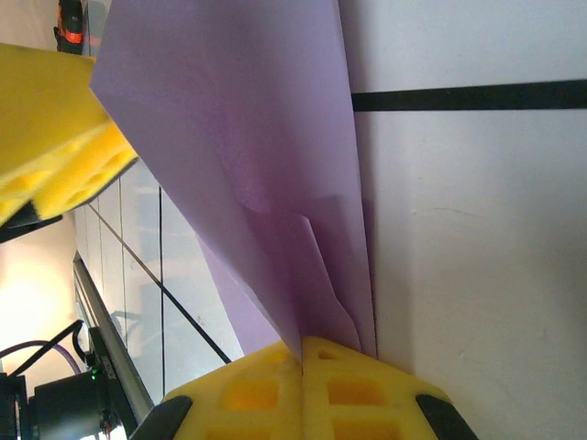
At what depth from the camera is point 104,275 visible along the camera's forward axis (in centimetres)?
38.0

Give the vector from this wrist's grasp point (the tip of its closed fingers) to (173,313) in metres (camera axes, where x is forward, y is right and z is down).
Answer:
(0.108, -0.069, 0.016)

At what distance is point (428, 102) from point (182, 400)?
0.230 feet

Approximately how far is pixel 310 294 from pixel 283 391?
29 mm

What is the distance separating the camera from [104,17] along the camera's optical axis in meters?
0.275

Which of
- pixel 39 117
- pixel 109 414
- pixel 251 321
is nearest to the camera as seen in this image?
pixel 39 117

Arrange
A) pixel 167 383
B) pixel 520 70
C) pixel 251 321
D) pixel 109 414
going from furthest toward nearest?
pixel 109 414
pixel 167 383
pixel 251 321
pixel 520 70

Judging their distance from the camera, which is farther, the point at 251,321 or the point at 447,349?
the point at 251,321

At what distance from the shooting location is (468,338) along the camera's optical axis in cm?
6.5

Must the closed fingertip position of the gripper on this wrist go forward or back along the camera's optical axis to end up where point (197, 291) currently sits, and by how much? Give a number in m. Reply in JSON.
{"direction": "forward", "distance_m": 0.076}

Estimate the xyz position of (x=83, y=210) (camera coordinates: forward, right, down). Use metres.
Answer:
(0.465, -0.271, -0.017)

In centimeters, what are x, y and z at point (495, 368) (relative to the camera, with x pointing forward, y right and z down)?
(6.2, 3.5, 2.5)

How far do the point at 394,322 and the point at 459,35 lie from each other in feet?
0.186

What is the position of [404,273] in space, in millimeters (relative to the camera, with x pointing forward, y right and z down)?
(75, 23, 10)

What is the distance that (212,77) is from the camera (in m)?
0.086

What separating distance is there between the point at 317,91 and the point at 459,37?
32mm

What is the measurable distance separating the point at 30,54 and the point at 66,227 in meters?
0.602

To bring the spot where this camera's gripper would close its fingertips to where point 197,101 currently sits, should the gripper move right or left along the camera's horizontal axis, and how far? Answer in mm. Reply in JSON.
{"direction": "left", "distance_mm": 25}

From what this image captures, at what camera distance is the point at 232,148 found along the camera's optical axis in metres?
0.089

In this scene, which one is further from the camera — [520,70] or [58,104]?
[58,104]

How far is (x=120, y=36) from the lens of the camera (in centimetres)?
8.0

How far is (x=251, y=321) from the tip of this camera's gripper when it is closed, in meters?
0.032

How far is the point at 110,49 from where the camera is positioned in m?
0.079

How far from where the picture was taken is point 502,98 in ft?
0.188

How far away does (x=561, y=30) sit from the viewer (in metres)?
0.050

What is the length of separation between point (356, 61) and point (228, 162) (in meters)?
0.037

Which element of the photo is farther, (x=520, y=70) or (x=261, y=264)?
(x=261, y=264)
